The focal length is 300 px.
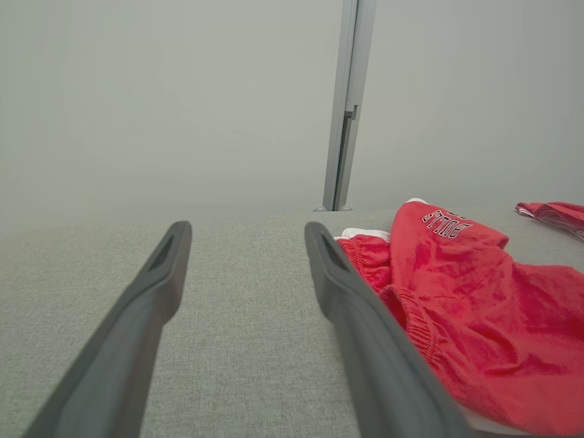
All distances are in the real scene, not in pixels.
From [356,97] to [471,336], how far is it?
598mm

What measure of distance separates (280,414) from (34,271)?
33.0cm

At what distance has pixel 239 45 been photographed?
619 mm

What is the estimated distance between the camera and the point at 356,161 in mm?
791

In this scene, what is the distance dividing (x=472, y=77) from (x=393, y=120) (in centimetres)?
20.2

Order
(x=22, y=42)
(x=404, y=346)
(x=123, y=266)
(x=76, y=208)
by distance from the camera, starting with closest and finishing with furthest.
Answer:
1. (x=404, y=346)
2. (x=123, y=266)
3. (x=22, y=42)
4. (x=76, y=208)

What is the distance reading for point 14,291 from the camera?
0.288 metres

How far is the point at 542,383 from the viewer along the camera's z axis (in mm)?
217

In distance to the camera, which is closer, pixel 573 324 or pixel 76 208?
pixel 573 324

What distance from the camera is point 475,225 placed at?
35.8cm

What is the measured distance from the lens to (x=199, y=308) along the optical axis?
0.924 ft

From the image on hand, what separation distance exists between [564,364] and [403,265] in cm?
13.2

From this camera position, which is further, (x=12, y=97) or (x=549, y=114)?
(x=549, y=114)

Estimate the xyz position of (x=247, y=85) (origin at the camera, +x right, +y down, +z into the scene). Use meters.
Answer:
(-0.101, -0.301, 0.658)

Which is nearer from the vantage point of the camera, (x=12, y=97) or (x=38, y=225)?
(x=12, y=97)

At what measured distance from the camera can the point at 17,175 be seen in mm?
657

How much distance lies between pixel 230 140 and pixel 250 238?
0.382 metres

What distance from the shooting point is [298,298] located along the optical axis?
30.1cm

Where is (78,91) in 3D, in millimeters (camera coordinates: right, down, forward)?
(-475, -285, 599)

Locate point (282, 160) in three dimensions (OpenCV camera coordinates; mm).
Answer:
(-26, -146, 754)

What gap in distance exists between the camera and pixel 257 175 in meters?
0.762

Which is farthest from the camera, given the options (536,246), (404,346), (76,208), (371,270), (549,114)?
(549,114)

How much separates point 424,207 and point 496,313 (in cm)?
18.5
